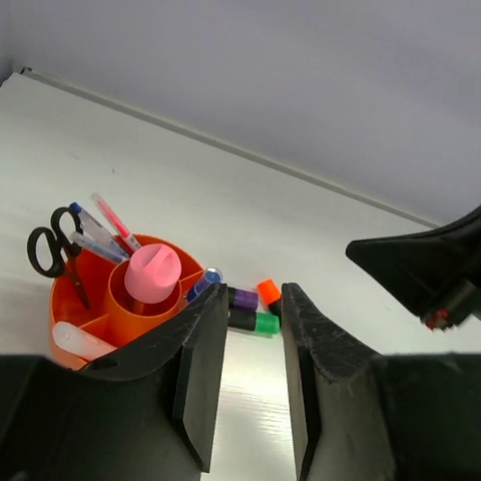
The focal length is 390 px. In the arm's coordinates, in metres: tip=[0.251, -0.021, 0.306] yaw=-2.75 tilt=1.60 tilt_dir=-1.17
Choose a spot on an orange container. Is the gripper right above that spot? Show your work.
Orange container: pixel (112, 321)
Where the gripper would land: (127, 459)
Error right in the image ≈ -0.046 m
Error up in the image ≈ 0.083 m
Image right, in the arm's axes = (cos(yaw), sin(yaw)) = (cos(-2.75), sin(-2.75)) = (-0.924, -0.382)
Image up, in the arm's axes = (-sin(yaw), cos(yaw)) = (0.382, -0.924)
Move = error right × image right + error up × image up = -0.046 × (-0.924, -0.382) + 0.083 × (0.382, -0.924) = (0.074, -0.059) m
New position = tip + move = (0.251, -0.021) + (0.074, -0.059) = (0.325, -0.080) m
Length of the move = √(0.074² + (-0.059)²) = 0.095 m
Lined up (within 0.02 m)? 0.095 ≥ 0.02, so no
